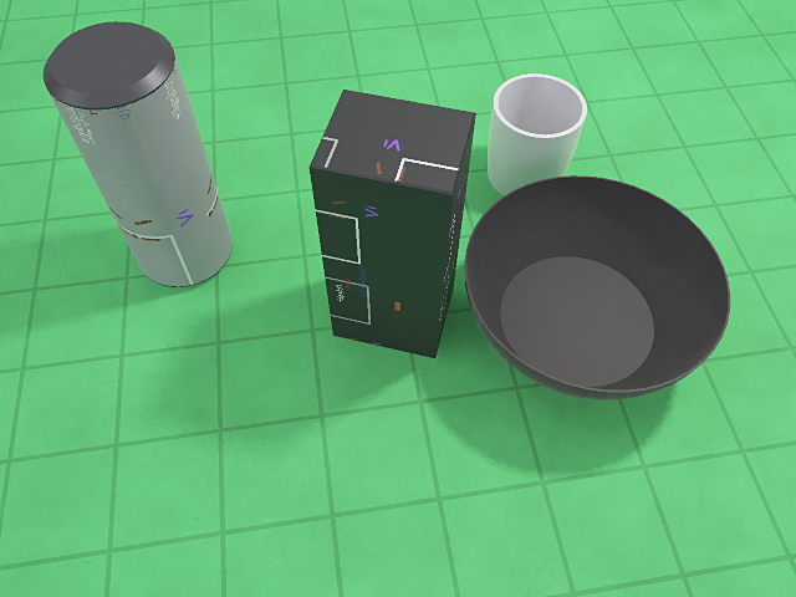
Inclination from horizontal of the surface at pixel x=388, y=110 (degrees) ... 0°
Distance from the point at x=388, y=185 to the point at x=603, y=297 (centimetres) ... 17 cm
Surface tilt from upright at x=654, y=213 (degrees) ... 15°
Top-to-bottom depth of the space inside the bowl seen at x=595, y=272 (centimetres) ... 4 cm
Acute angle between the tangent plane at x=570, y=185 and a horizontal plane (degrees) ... 80°
